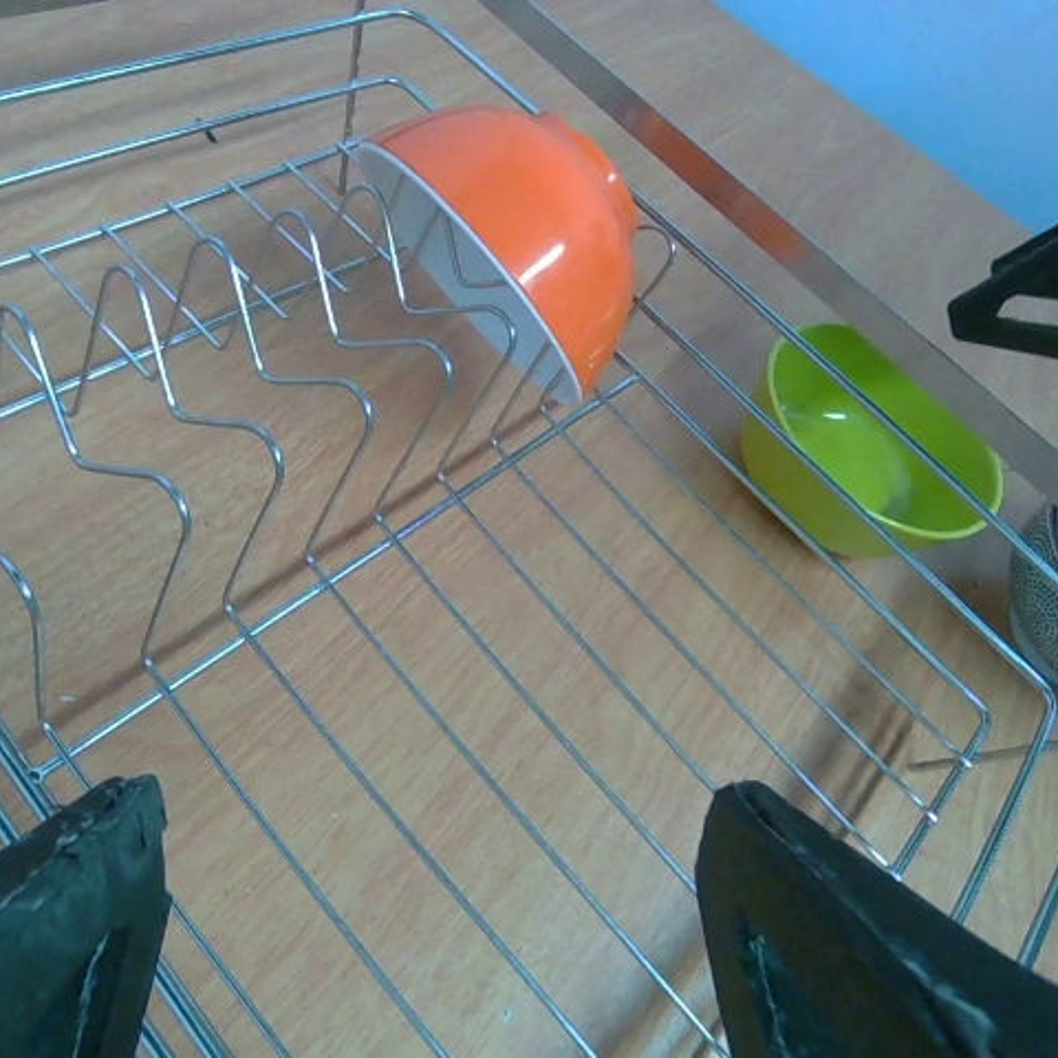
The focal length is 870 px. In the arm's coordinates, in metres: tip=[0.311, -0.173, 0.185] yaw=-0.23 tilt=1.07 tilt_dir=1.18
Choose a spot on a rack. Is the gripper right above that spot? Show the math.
Rack: pixel (393, 567)
Spot straight below the gripper: (259, 987)
Error right in the image ≈ 0.032 m
Error up in the image ≈ 0.139 m
Image right, in the arm's axes = (cos(yaw), sin(yaw)) = (cos(-0.23), sin(-0.23)) = (0.974, -0.228)
Image up, in the arm's axes = (-sin(yaw), cos(yaw)) = (0.228, 0.974)
Move = error right · image right + error up · image up = 0.032 · (0.974, -0.228) + 0.139 · (0.228, 0.974) = (0.063, 0.128) m
Goal = tip + move = (0.311, -0.173) + (0.063, 0.128) = (0.374, -0.045) m
Distance to move = √(0.063² + 0.128²) = 0.143 m
Lined up (within 0.02 m)? 0.143 ≥ 0.02, so no
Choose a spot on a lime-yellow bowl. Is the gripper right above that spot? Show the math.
Lime-yellow bowl: pixel (907, 497)
Spot straight below the gripper: (259, 987)
Error right in the image ≈ 0.270 m
Error up in the image ≈ 0.210 m
Image right, in the arm's axes = (cos(yaw), sin(yaw)) = (cos(-0.23), sin(-0.23)) = (0.974, -0.228)
Image up, in the arm's axes = (-sin(yaw), cos(yaw)) = (0.228, 0.974)
Move = error right · image right + error up · image up = 0.270 · (0.974, -0.228) + 0.210 · (0.228, 0.974) = (0.311, 0.143) m
Goal = tip + move = (0.311, -0.173) + (0.311, 0.143) = (0.622, -0.030) m
Distance to move = √(0.311² + 0.143²) = 0.342 m
Lined up (within 0.02 m)? 0.342 ≥ 0.02, so no
